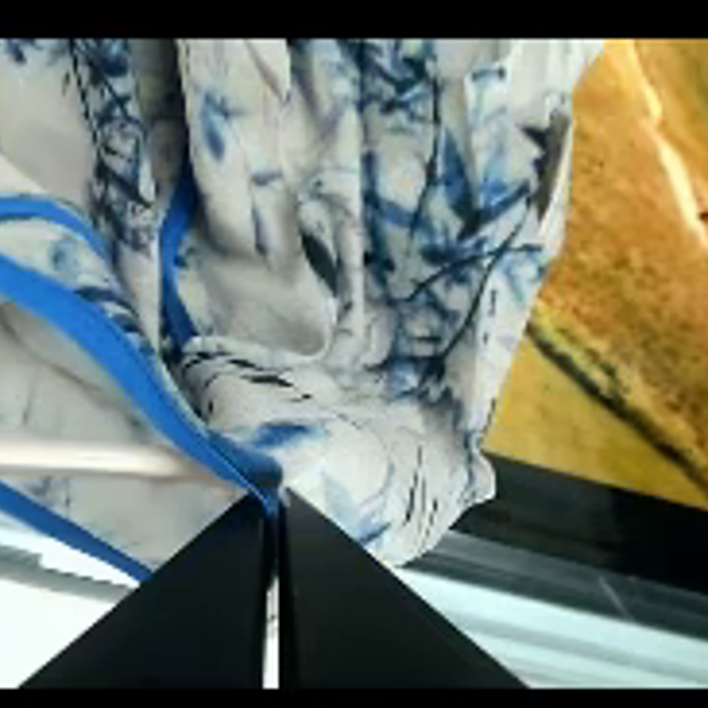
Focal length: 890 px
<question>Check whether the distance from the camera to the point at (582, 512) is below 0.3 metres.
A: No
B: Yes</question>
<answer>A</answer>
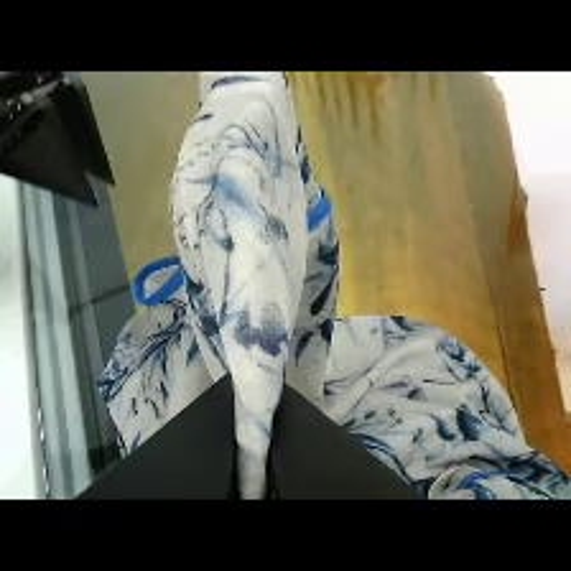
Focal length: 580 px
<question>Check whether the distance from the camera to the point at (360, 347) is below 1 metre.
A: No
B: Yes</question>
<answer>B</answer>
